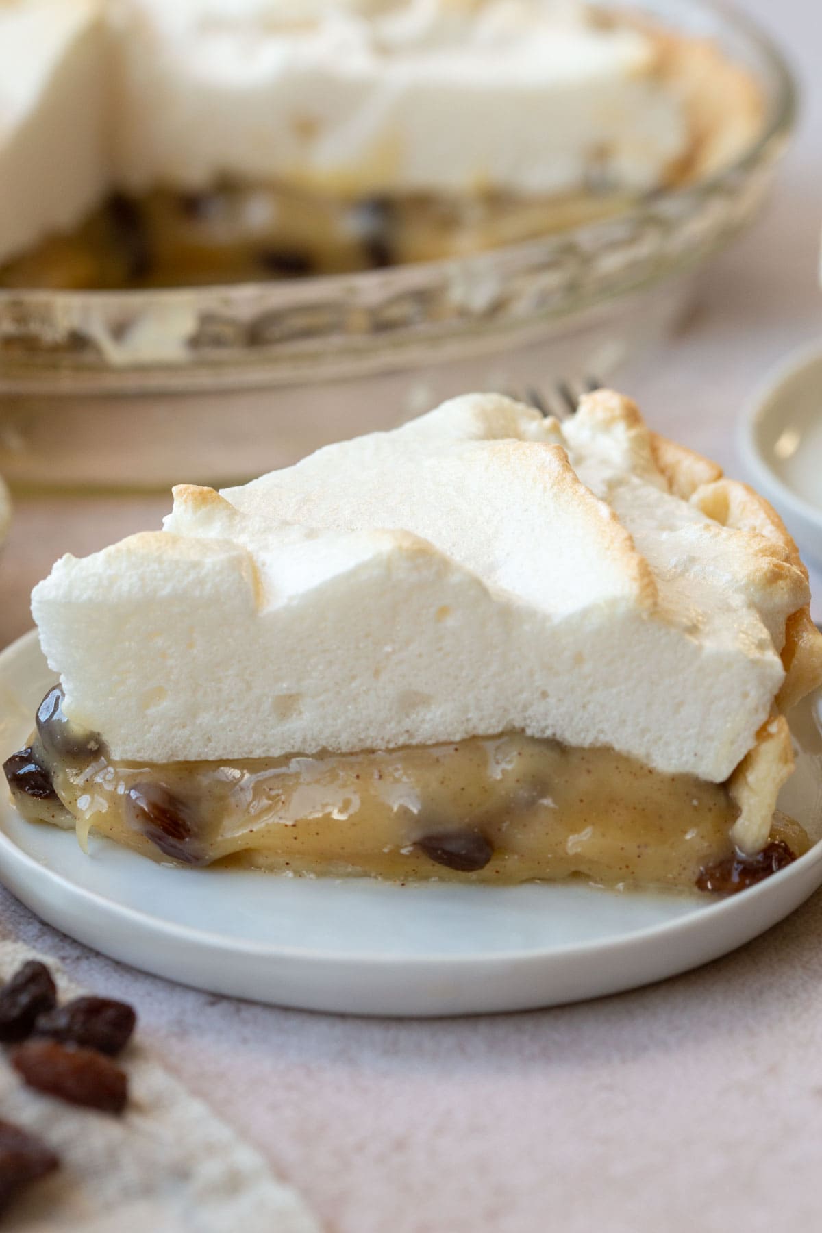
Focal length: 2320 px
depth to the raisin at pixel <73, 1074> ... 31.4 centimetres
depth reading for the meringue topping at pixel <439, 601> ... 34.2 centimetres
relative depth the spot at pixel <681, 59> wrt the spot at pixel <265, 1051> ... 32.6 centimetres
further back: the spot at pixel <230, 211> or the fork ... the spot at pixel <230, 211>
lens-to-spot at pixel <589, 275> distance ... 52.2 centimetres
real distance the raisin at pixel <73, 1074> to the fork at pixel <558, 396> ... 24.8 centimetres
